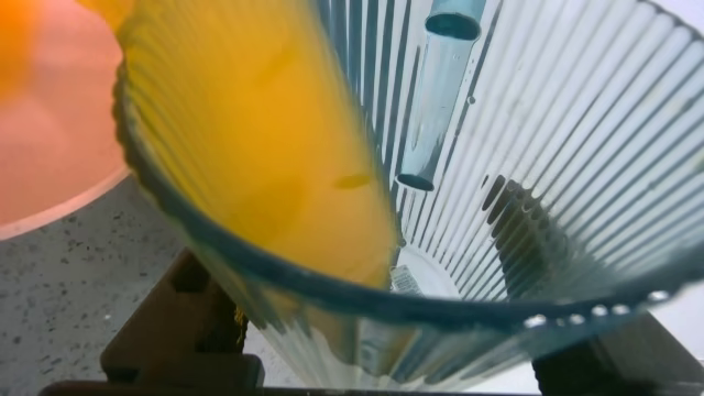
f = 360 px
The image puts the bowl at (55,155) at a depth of 3.5 inches.
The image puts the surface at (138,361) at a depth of 2.5 inches.
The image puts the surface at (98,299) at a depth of 6.2 inches.
